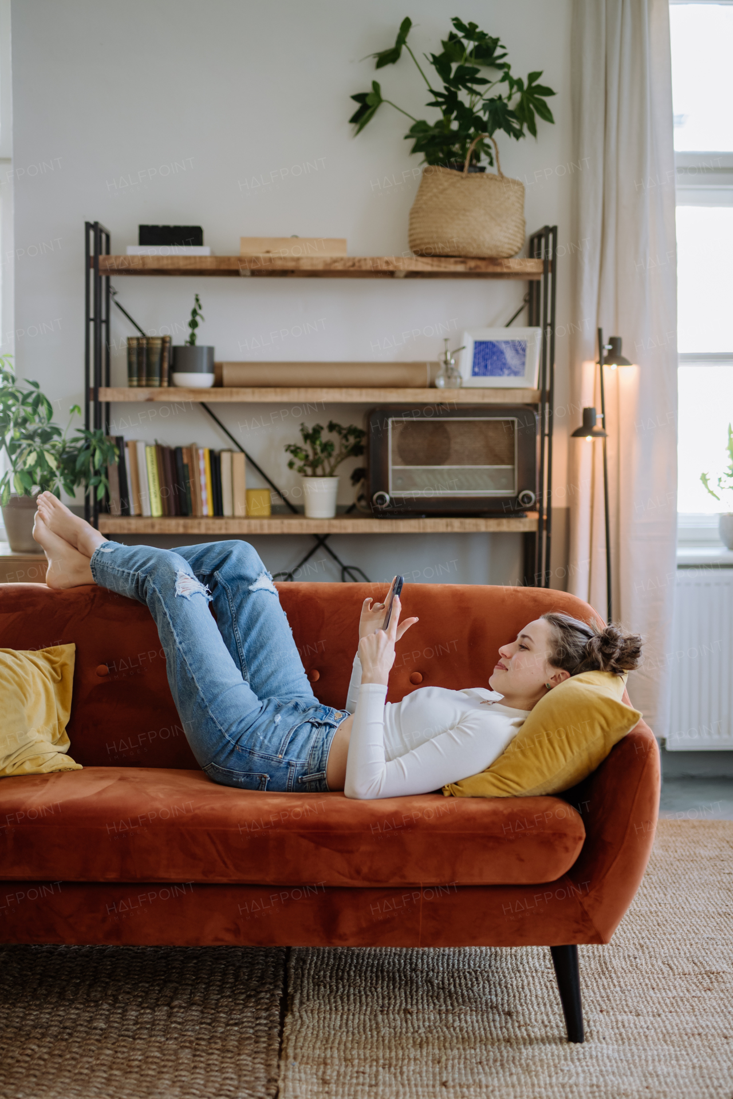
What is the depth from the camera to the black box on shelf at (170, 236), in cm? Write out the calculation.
Edges: (138, 235), (203, 235)
Real span across the line of sight ~ 22.3 cm
Span in pixels = 203 - 138 = 65 px
Focal length ~ 800 px
Distance from the camera = focal length * real span / span in pixels = 800 * 22.3 / 65 = 274.5 cm
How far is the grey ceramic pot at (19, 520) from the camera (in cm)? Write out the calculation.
Edges: (16, 494), (22, 553)
Real span across the line of sight ~ 20.0 cm
Span in pixels = sqrt((22 - 16)**2 + (553 - 494)**2) = 59 px
Distance from the camera = focal length * real span / span in pixels = 800 * 20.0 / 59 = 271.2 cm
